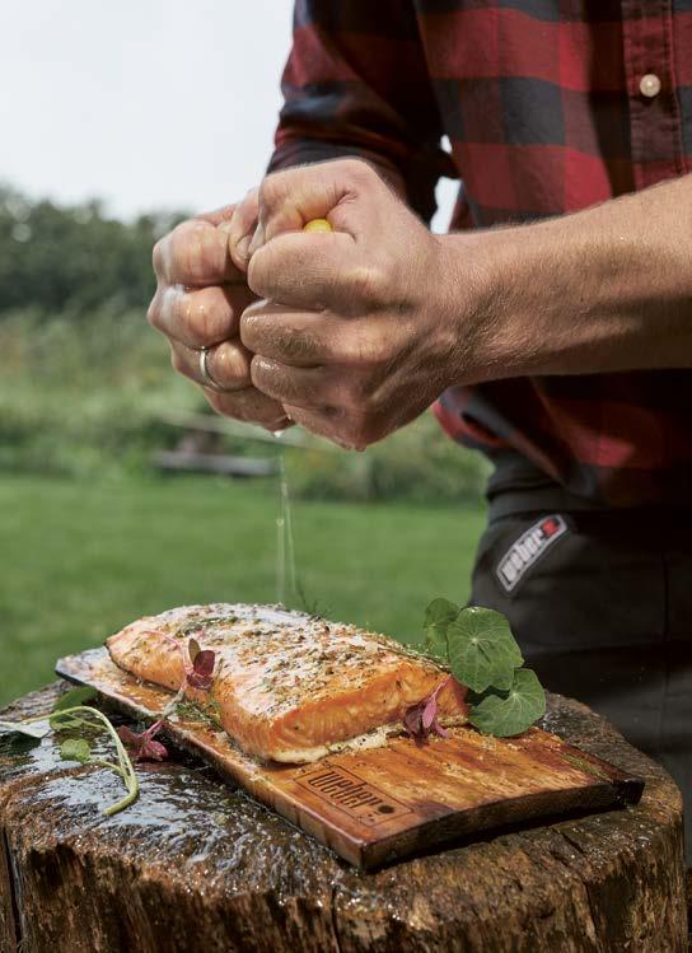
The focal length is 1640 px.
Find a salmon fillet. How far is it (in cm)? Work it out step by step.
Pixel: (286, 674)
Edges: (108, 641), (464, 708)
Size in pixels = √((464 − 108)² + (708 − 641)²) = 362 px
Physical size ≈ 20.0 cm
Depth = focal length × physical size / size in pixels = 1640 × 20.0 / 362 = 90.6 cm
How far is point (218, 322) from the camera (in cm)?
104.0
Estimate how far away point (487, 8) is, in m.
1.099
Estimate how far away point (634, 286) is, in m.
0.913
